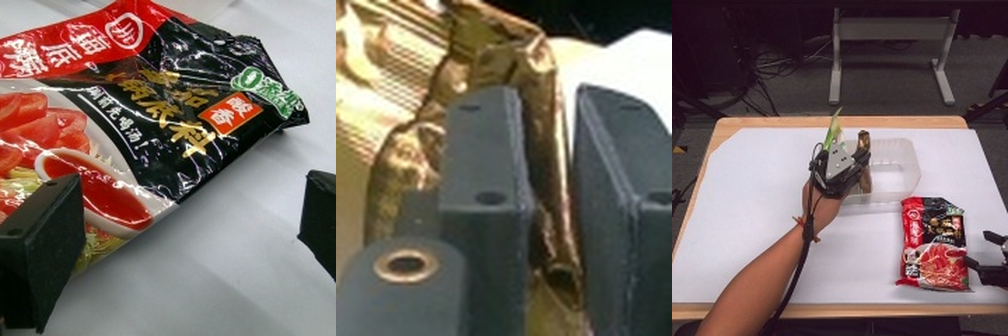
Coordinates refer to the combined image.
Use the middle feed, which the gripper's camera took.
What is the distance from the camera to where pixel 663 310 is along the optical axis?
82 mm

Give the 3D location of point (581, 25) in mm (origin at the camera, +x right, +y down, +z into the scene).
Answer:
(152, -281, 1478)

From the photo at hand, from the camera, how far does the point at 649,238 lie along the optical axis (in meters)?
0.080

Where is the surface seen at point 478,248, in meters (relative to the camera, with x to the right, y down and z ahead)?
(-0.003, 0.009, 0.082)

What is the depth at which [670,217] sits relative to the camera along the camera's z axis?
8.0 cm

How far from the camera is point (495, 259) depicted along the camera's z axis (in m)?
0.082

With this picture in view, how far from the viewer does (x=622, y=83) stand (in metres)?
0.488

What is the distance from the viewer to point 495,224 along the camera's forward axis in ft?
0.267

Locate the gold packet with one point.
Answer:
[368, 90]

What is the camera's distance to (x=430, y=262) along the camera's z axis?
0.244 feet

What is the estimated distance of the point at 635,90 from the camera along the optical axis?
476 millimetres
